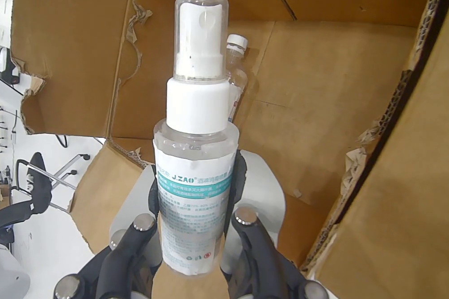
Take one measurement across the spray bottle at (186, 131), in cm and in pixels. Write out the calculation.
True size ≈ 3.7 cm
Edges: (154, 128), (237, 138)
Apparent size = √((237 - 154)² + (138 - 128)²) = 84 px
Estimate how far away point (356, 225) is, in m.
0.12
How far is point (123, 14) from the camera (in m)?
0.27
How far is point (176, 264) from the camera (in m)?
0.12
